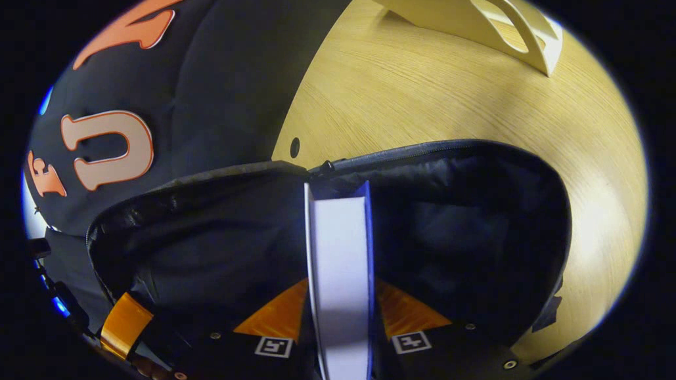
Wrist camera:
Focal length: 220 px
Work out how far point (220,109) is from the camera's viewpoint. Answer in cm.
41.7 cm
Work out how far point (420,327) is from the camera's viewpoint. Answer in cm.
7.1 cm
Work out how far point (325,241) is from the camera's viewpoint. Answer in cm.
10.7 cm
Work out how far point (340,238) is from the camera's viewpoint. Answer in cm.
10.7 cm
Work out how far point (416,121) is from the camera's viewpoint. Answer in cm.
21.6 cm
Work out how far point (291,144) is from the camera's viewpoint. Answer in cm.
49.7 cm
